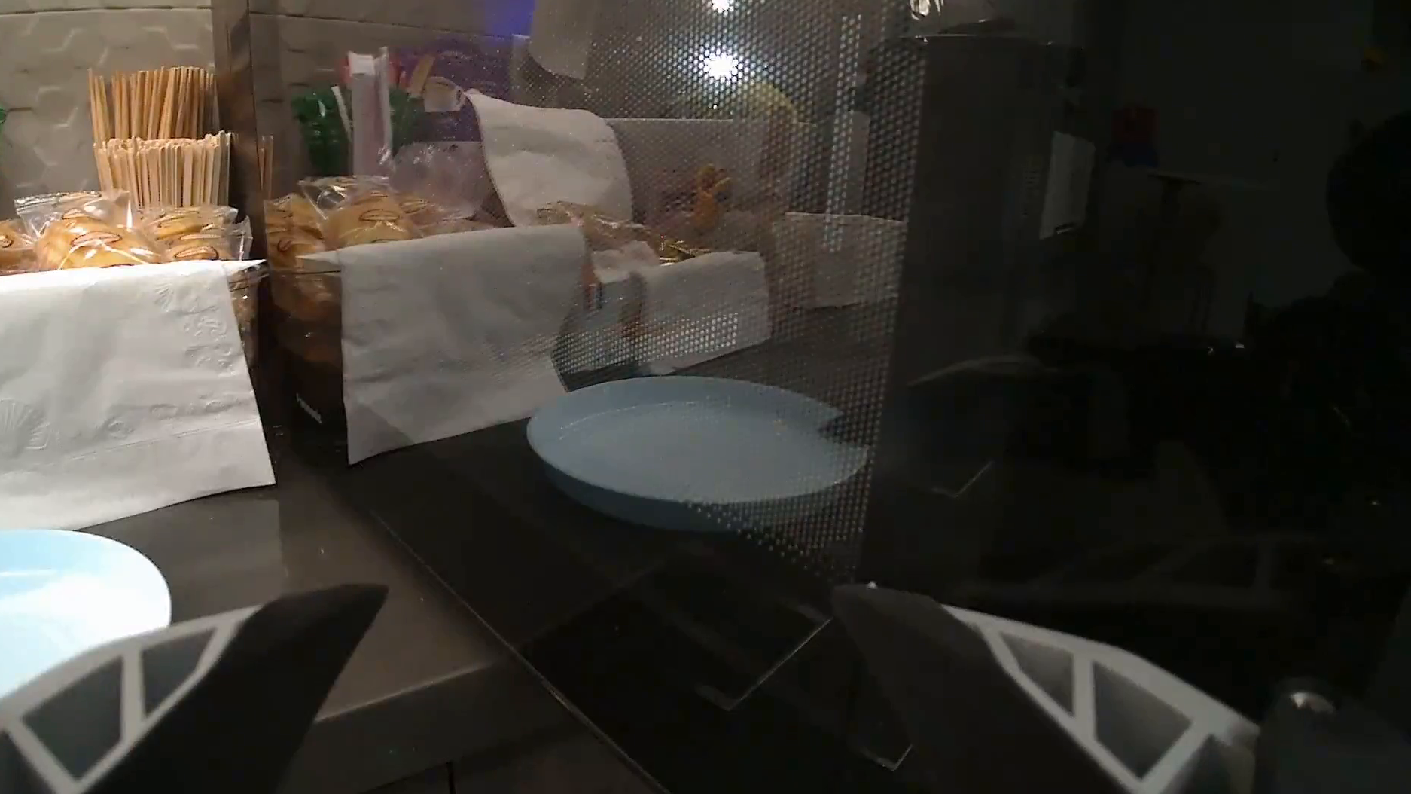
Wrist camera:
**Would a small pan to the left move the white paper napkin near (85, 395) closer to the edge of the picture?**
no

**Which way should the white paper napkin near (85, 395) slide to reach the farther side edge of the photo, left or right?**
right

